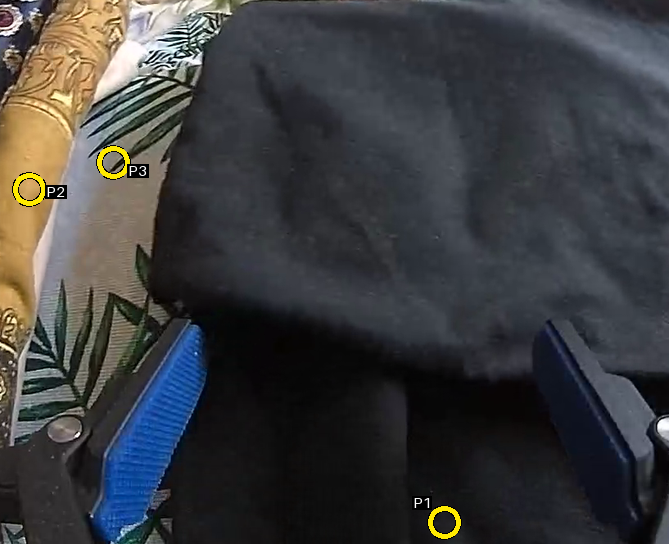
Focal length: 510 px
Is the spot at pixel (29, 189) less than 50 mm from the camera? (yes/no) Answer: No
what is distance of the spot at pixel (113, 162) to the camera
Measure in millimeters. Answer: Looks like 167 mm.
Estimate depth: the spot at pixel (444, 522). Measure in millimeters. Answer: The depth is 104 mm.
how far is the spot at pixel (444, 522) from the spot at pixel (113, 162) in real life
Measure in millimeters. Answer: Roughly 154 mm.
